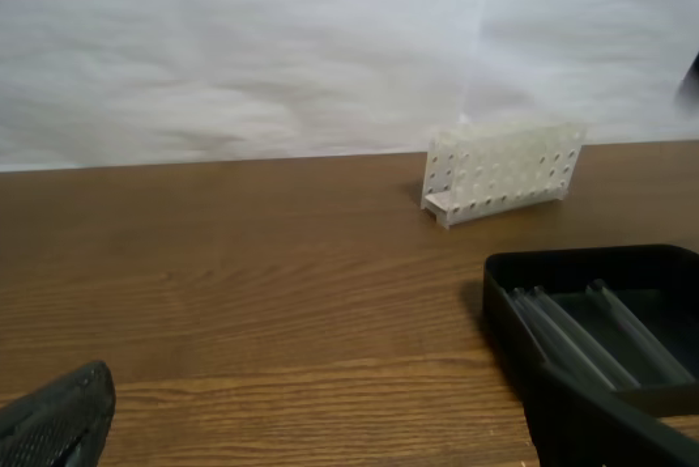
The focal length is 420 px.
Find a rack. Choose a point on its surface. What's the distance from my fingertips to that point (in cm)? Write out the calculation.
Where the fingertips would meet: at (318, 389), depth ≈ 9.7 cm
Rack: at (507, 172), depth ≈ 44.7 cm
Ahead = object depth - fingertip depth = 44.7 - 9.7 = 35.0 cm
Right of the fingertips ≈ 20.1 cm
Down from the fingertips ≈ -10.0 cm
Distance = √(ahead² + right² + down²) = √(35.0² + 20.1² + (-10.0)²) = 41.6 cm
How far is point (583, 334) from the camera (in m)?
0.324
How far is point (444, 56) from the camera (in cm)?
57.3
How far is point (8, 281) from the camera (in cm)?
38.9
